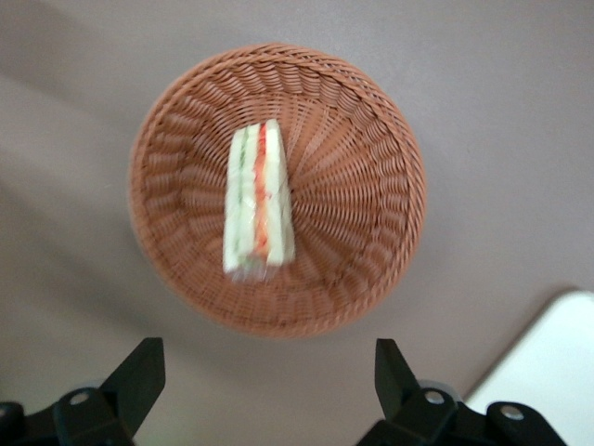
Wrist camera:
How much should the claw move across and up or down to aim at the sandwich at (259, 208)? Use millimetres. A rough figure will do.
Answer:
left by 21, up by 44
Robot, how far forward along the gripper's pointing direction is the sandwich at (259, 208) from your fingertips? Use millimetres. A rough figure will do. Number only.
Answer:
151
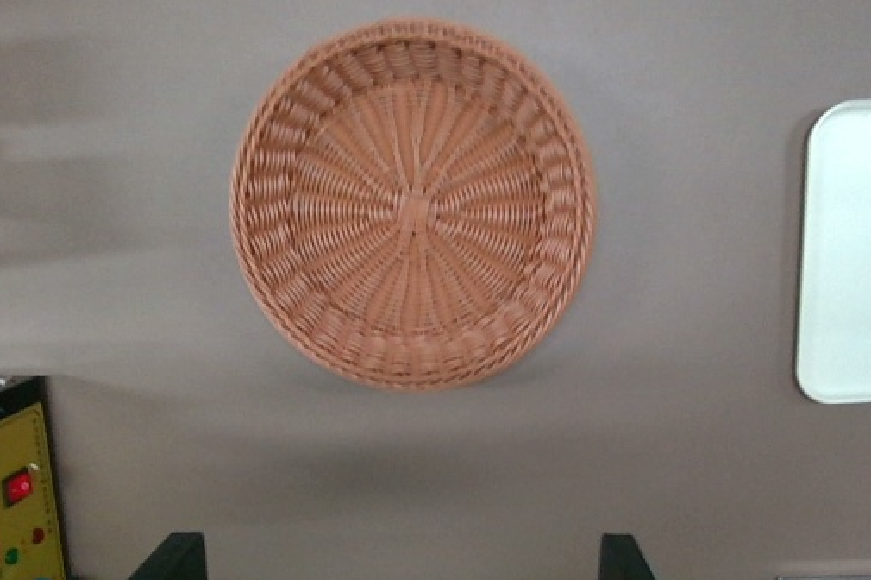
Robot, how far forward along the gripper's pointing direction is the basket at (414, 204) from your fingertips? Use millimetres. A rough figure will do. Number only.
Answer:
433
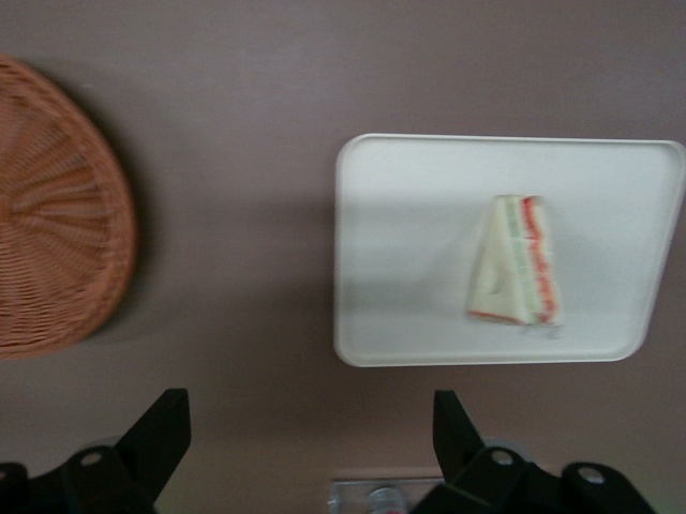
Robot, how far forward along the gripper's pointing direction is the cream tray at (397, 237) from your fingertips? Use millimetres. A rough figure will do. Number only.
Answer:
302
